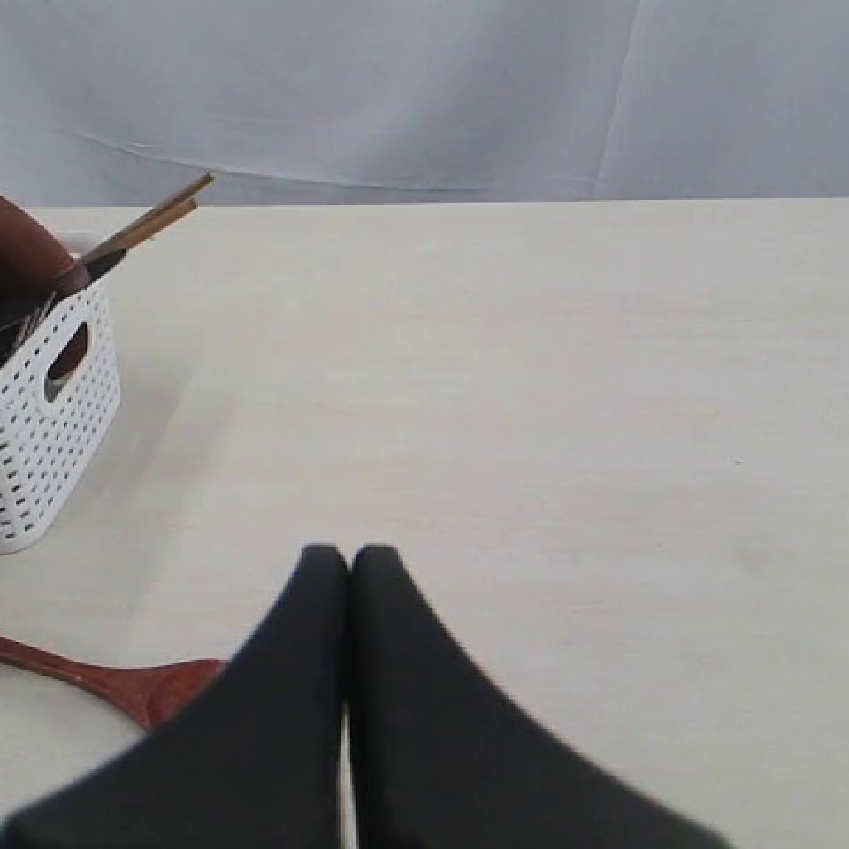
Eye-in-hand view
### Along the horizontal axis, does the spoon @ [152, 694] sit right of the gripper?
No.

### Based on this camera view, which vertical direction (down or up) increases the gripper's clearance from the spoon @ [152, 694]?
Up.

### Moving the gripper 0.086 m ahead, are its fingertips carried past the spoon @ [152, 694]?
No.

